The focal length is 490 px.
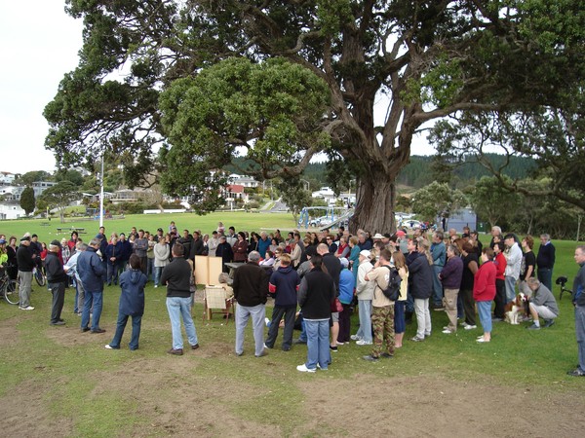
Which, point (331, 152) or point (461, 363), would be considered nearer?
point (461, 363)

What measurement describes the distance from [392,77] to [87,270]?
1651 cm

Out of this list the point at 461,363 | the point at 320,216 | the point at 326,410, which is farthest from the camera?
the point at 320,216

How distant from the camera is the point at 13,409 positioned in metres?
6.27

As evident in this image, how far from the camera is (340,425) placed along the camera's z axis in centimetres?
582

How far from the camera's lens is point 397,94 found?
21.2m

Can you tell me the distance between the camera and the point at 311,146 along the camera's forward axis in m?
15.2

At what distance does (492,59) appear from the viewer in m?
16.2

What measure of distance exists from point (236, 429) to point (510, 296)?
737 centimetres

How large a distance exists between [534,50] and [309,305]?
496 inches

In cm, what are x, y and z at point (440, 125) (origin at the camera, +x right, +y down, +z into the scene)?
(800, -509, 2667)

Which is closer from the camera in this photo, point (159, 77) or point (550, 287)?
point (550, 287)

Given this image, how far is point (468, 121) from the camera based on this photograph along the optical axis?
906 inches

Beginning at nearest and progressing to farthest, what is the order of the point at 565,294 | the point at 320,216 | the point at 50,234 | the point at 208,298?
the point at 208,298
the point at 565,294
the point at 50,234
the point at 320,216

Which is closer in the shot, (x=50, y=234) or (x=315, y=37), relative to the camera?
(x=315, y=37)

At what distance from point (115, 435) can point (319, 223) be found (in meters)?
44.8

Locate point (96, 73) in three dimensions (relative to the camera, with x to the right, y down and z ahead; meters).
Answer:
(-7.33, -5.44, 18.38)

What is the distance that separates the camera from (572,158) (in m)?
22.4

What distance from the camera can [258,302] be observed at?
8383mm

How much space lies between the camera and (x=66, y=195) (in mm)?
64812

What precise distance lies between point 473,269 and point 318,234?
5.36 meters

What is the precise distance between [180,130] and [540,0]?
10943mm

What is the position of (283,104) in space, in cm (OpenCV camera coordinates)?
(-26, -323, 1390)
